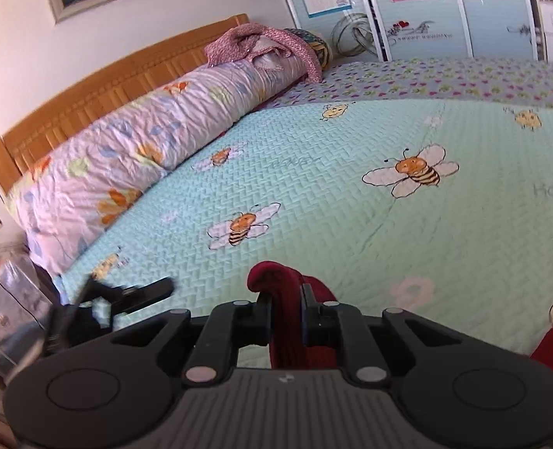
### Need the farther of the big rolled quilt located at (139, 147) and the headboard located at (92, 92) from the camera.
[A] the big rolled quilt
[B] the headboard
[B] the headboard

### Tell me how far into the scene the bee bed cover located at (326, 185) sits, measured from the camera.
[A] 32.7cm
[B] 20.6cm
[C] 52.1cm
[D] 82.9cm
[C] 52.1cm

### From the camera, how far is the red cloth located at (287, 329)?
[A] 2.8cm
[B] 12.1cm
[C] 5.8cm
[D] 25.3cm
[B] 12.1cm

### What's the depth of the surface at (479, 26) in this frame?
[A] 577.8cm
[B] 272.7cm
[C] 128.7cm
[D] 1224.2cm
[C] 128.7cm

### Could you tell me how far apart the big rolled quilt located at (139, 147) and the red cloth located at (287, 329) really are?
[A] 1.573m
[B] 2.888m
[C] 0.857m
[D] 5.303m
[C] 0.857m

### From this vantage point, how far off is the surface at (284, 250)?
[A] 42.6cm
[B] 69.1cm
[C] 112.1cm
[A] 42.6cm

